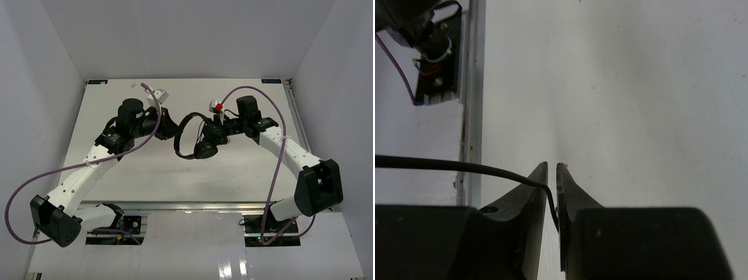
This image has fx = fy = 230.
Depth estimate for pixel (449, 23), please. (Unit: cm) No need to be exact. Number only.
51

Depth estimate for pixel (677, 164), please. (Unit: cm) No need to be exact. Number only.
30

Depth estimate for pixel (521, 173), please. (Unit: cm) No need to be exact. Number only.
36

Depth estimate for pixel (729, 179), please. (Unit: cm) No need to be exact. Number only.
28

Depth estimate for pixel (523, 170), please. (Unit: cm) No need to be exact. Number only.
36

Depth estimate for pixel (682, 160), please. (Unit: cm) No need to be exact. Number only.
30

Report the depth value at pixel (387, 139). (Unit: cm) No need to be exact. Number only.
46

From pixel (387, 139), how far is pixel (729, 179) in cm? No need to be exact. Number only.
60

